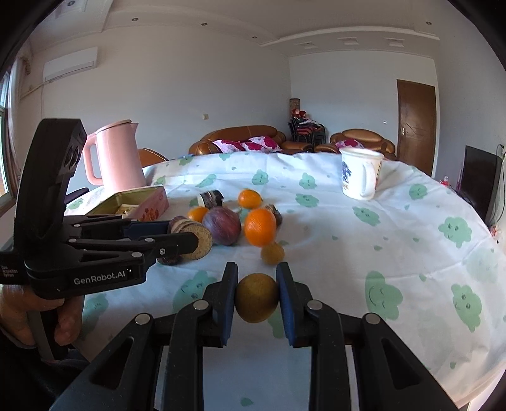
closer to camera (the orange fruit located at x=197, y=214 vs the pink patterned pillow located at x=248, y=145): orange fruit
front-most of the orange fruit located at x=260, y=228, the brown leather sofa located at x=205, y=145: orange fruit
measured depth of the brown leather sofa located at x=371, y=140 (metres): 2.99
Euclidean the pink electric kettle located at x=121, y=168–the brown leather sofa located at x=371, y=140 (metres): 3.86
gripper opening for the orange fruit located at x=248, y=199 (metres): 0.04
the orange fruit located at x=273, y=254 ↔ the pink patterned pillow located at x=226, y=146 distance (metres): 2.60
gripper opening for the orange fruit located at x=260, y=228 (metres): 0.04
